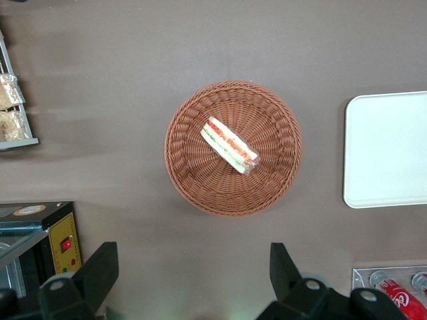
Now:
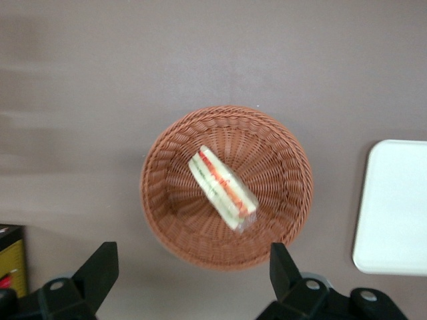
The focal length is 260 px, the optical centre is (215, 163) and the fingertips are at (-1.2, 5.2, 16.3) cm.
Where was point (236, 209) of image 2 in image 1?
[242, 158]
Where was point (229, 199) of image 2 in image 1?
[236, 152]
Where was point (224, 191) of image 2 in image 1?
[231, 147]
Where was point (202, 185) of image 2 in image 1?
[213, 145]
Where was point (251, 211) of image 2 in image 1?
[254, 157]
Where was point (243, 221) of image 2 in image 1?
[248, 167]
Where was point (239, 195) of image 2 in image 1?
[243, 148]
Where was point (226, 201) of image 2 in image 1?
[233, 154]
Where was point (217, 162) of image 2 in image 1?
[223, 126]
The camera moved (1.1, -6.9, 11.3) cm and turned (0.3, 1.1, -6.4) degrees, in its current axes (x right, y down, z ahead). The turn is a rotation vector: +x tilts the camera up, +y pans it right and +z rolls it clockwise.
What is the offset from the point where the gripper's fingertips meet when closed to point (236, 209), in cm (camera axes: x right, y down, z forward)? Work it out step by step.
In image 1: (242, 158)
Lens distortion: small
Corrected for the turn = (242, 158) rotated by (-0.3, -1.1, 6.4) degrees = (237, 162)
Shift in y = 162 - 209 = -47 px
Pixels from centre = 162 - 163 = -1 px
Depth = (focal length * move down - pixels from centre * move ahead) / shift = (260 * (-6.9) - (-1) * 11.3) / (-47) = (-1794 - (-11.3)) / (-47) = -1782.7 / (-47) = 37.9 cm
Right of the camera = (x - centre x) * depth / focal length = (236 - 215) * 37.9 / 260 = 3.1 cm
Down from the camera = (y - centre y) * depth / focal length = (209 - 163) * 37.9 / 260 = 6.7 cm
From the fingertips = (right, down, depth) - fingertips = (3.1, 6.7, 37.9) - (-1.2, 5.2, 16.3) = (4.3, 1.5, 21.6) cm
If I closed now, would that point be between the fingertips? no
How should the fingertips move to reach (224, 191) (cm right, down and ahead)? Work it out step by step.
In image 1: (231, 147)
Lens distortion: small
Corrected for the turn = (231, 147) rotated by (-0.3, -1.1, 6.4) degrees = (228, 150)
Shift in y = 150 - 191 = -41 px
Pixels from centre = 150 - 163 = -13 px
Depth = (focal length * move down - pixels from centre * move ahead) / shift = (260 * (-6.9) - (-13) * 11.3) / (-41) = (-1794 - (-146.9)) / (-41) = -1647.1 / (-41) = 40.2 cm
Right of the camera = (x - centre x) * depth / focal length = (224 - 215) * 40.2 / 260 = 1.4 cm
Down from the camera = (y - centre y) * depth / focal length = (191 - 163) * 40.2 / 260 = 4.3 cm
From the fingertips = (right, down, depth) - fingertips = (1.4, 4.3, 40.2) - (-1.2, 5.2, 16.3) = (2.6, -0.9, 23.9) cm
If I closed now, would that point be between the fingertips? no
